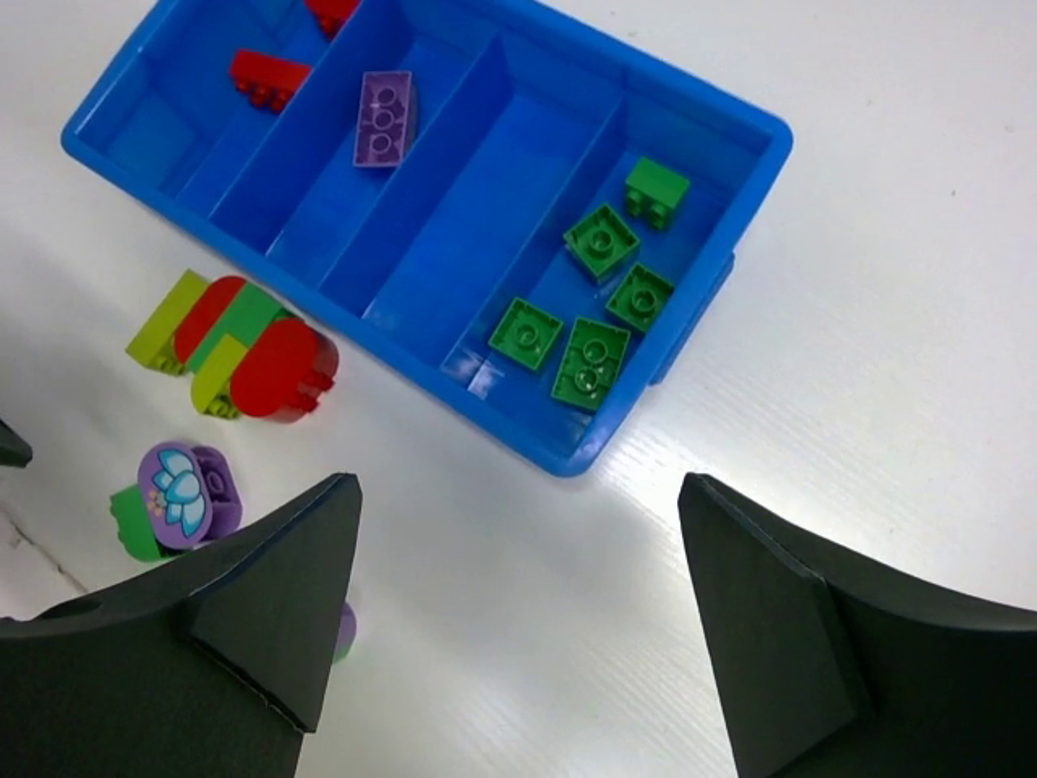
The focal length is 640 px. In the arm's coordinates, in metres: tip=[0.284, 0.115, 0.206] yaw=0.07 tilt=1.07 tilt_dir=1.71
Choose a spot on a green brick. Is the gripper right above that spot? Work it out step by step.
Green brick: pixel (527, 333)
Going straight down, the gripper lands at: (575, 513)
Error right in the image ~ -0.024 m
Error up in the image ~ 0.102 m
Image right, in the arm's axes = (cos(yaw), sin(yaw)) = (cos(0.07), sin(0.07)) = (0.998, 0.070)
Image up, in the arm's axes = (-sin(yaw), cos(yaw)) = (-0.070, 0.998)
Move = error right * image right + error up * image up = -0.024 * (0.998, 0.070) + 0.102 * (-0.070, 0.998) = (-0.031, 0.100) m
Target = tip + move = (0.284, 0.115) + (-0.031, 0.100) = (0.253, 0.215) m
Length of the move = sqrt((-0.031)**2 + 0.100**2) = 0.105 m
Lined up (within 0.02 m)? 0.105 >= 0.02, so no
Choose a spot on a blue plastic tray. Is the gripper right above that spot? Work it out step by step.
Blue plastic tray: pixel (412, 258)
Going straight down, the gripper lands at: (575, 513)
Error right in the image ~ -0.096 m
Error up in the image ~ 0.157 m
Image right, in the arm's axes = (cos(yaw), sin(yaw)) = (cos(0.07), sin(0.07)) = (0.998, 0.070)
Image up, in the arm's axes = (-sin(yaw), cos(yaw)) = (-0.070, 0.998)
Move = error right * image right + error up * image up = -0.096 * (0.998, 0.070) + 0.157 * (-0.070, 0.998) = (-0.107, 0.150) m
Target = tip + move = (0.284, 0.115) + (-0.107, 0.150) = (0.177, 0.265) m
Length of the move = sqrt((-0.107)**2 + 0.150**2) = 0.184 m
Lined up (within 0.02 m)? 0.184 >= 0.02, so no
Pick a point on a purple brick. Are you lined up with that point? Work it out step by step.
Purple brick: pixel (386, 122)
Going straight down, the gripper lands at: (575, 513)
Error right in the image ~ -0.110 m
Error up in the image ~ 0.239 m
Image right, in the arm's axes = (cos(yaw), sin(yaw)) = (cos(0.07), sin(0.07)) = (0.998, 0.070)
Image up, in the arm's axes = (-sin(yaw), cos(yaw)) = (-0.070, 0.998)
Move = error right * image right + error up * image up = -0.110 * (0.998, 0.070) + 0.239 * (-0.070, 0.998) = (-0.127, 0.231) m
Target = tip + move = (0.284, 0.115) + (-0.127, 0.231) = (0.157, 0.346) m
Length of the move = sqrt((-0.127)**2 + 0.231**2) = 0.264 m
Lined up (within 0.02 m)? 0.264 >= 0.02, so no
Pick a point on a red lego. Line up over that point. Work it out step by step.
Red lego: pixel (271, 80)
Going straight down, the gripper lands at: (575, 513)
Error right in the image ~ -0.181 m
Error up in the image ~ 0.268 m
Image right, in the arm's axes = (cos(yaw), sin(yaw)) = (cos(0.07), sin(0.07)) = (0.998, 0.070)
Image up, in the arm's axes = (-sin(yaw), cos(yaw)) = (-0.070, 0.998)
Move = error right * image right + error up * image up = -0.181 * (0.998, 0.070) + 0.268 * (-0.070, 0.998) = (-0.199, 0.255) m
Target = tip + move = (0.284, 0.115) + (-0.199, 0.255) = (0.085, 0.370) m
Length of the move = sqrt((-0.199)**2 + 0.255**2) = 0.323 m
Lined up before moving (within 0.02 m)? 0.323 >= 0.02, so no
